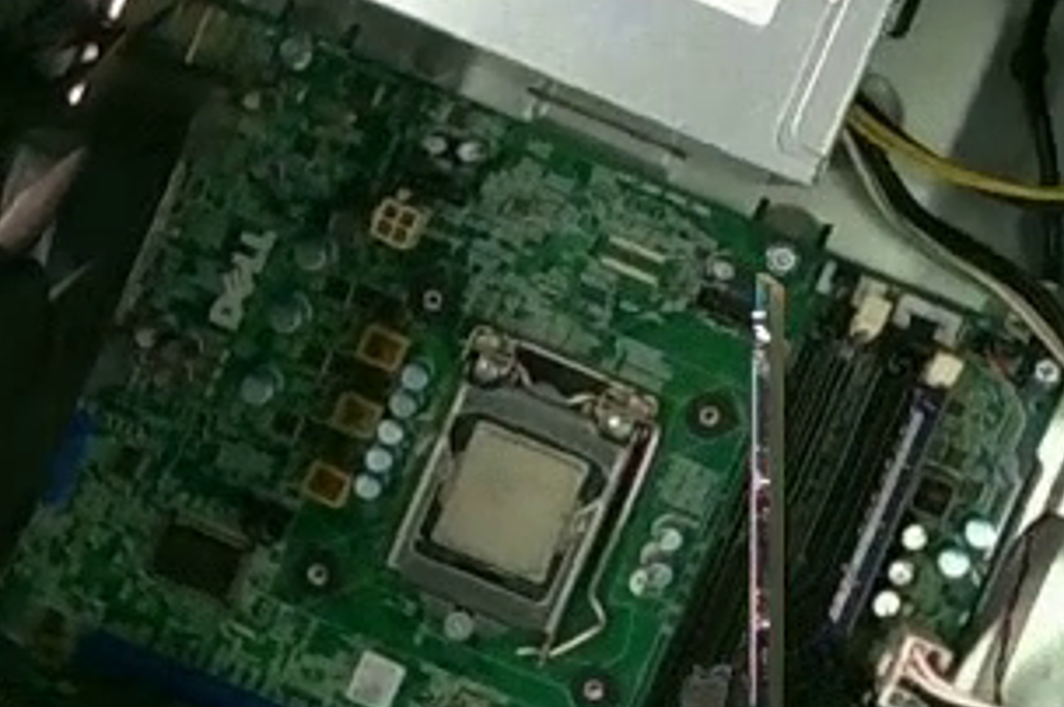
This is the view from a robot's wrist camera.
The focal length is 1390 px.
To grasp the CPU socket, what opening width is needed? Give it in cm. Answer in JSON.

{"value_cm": 4.9}

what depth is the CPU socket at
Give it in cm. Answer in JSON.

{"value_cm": 34.3}

